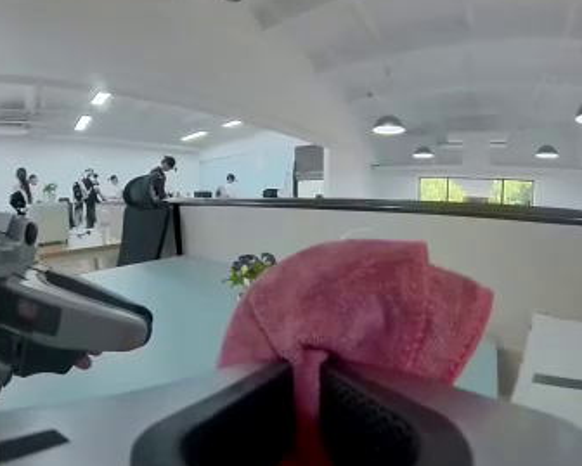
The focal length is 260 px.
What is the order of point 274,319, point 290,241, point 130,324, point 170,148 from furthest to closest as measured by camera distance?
1. point 170,148
2. point 290,241
3. point 130,324
4. point 274,319

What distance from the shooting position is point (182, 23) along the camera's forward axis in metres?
2.740

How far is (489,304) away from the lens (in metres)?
0.095

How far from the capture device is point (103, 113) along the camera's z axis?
4522 mm

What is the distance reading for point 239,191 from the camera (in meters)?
6.128

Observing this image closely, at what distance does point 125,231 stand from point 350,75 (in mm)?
4769

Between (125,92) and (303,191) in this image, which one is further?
(303,191)

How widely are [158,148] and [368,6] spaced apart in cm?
546.9

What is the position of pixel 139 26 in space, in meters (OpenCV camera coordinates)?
(-1.930, -2.529, 2.482)

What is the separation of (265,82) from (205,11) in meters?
1.480

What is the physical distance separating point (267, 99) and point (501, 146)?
5521mm

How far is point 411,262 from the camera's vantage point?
101 millimetres

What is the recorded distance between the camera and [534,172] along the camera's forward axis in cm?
423.6

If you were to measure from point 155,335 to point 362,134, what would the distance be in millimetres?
6531

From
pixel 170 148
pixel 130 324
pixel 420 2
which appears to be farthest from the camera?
pixel 170 148

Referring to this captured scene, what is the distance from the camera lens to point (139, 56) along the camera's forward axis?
2714 millimetres

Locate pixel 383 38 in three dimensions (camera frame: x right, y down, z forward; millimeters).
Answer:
(1395, -3042, 3314)

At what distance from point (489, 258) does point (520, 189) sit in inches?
244.50

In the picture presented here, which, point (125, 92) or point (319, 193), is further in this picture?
point (319, 193)

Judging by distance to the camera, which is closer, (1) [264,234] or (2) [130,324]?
(2) [130,324]

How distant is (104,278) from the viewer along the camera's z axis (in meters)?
0.799

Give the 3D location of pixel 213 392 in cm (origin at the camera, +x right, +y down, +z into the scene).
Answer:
(-2.4, 4.9, 7.2)

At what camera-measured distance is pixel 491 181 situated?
484.6 centimetres
